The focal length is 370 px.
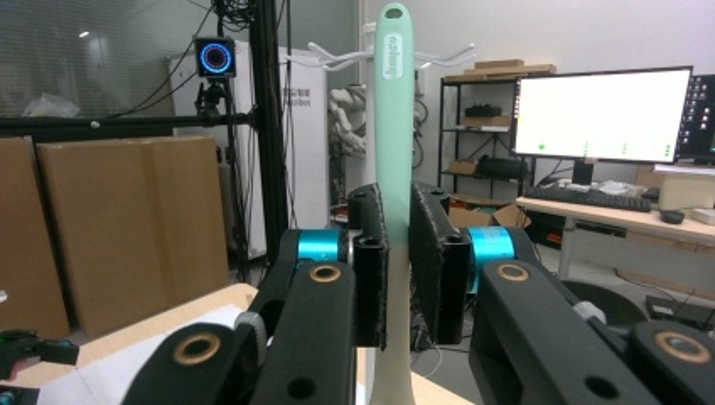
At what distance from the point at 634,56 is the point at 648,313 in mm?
1515

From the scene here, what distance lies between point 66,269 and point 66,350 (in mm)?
1518

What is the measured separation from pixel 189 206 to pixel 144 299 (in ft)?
1.68

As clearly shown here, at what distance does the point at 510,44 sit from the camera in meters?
2.64

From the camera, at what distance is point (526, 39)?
8.424ft

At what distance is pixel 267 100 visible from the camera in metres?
1.36

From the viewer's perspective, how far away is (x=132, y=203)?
1.74 meters

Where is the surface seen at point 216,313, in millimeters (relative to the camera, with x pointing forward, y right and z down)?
(717, -275, 218)

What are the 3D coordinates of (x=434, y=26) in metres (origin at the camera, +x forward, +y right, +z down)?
(2.981, 0.631, -1.434)

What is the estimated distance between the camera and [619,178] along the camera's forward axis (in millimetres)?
2252

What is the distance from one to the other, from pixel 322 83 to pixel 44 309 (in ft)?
6.32

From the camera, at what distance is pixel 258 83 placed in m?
1.35

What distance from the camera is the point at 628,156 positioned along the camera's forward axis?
4.642 ft

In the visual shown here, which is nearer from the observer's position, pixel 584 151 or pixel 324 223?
pixel 584 151

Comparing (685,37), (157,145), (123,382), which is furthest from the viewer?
(685,37)

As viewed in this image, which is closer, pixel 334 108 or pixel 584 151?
pixel 584 151

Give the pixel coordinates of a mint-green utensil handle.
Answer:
(392, 169)

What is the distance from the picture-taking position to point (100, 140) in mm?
1687
